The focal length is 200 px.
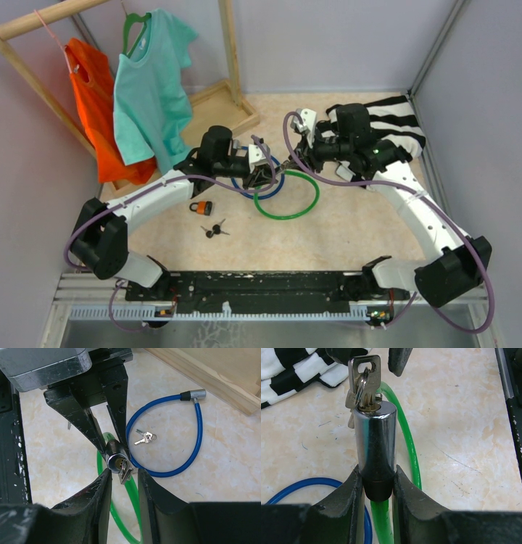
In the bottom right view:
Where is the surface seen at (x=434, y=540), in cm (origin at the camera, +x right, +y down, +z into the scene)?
(1.0, 2.3, 4.9)

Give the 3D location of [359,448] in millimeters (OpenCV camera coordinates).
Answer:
(-17, 1, 101)

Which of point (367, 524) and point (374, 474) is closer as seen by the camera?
point (374, 474)

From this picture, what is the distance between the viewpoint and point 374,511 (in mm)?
130

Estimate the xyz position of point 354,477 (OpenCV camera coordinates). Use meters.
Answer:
(-0.022, 0.018, 0.114)

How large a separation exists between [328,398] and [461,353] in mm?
291

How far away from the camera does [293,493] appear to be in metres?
0.317

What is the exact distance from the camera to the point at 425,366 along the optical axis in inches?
16.18

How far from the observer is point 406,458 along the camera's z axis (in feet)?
1.112

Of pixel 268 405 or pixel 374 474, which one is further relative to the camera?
pixel 268 405

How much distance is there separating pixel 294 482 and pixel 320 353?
0.809ft

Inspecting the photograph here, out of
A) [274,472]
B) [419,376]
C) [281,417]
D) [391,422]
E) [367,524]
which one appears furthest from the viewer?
[419,376]

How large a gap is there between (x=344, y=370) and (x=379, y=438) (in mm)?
341

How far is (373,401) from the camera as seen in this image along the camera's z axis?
0.096 m

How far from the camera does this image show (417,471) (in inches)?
12.77

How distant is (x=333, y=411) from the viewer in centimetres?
37.2

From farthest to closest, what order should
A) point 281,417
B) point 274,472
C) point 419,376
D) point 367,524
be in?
point 419,376, point 281,417, point 274,472, point 367,524

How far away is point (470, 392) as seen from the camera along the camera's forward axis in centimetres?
38.7

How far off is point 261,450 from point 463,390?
1.282ft

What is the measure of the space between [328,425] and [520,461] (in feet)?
1.097

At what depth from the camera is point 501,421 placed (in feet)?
1.195

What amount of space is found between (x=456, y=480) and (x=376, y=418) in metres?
0.269

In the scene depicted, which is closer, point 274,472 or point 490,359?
point 274,472
